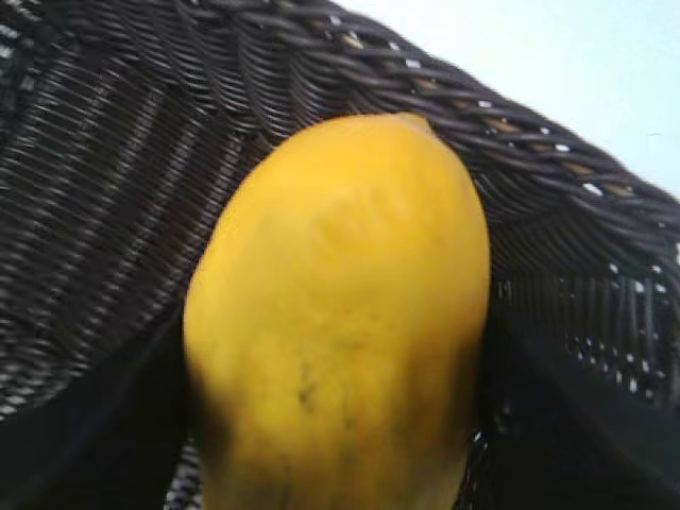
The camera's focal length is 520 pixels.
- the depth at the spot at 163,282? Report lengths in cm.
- approx. 21 centimeters
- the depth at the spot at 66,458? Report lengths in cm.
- approx. 7 centimeters
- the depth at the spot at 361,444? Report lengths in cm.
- approx. 9 centimeters
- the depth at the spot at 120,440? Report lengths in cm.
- approx. 8 centimeters
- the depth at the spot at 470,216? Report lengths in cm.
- approx. 10 centimeters
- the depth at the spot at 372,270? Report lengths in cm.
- approx. 9 centimeters
